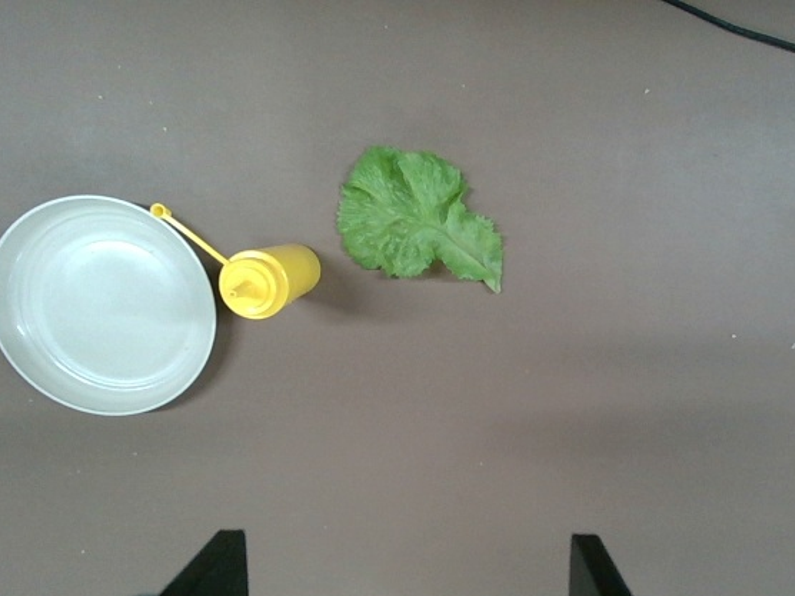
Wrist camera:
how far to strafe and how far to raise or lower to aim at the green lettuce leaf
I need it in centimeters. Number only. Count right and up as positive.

[-2.5, 13.2]

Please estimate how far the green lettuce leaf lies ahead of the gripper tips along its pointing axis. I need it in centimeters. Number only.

35.5

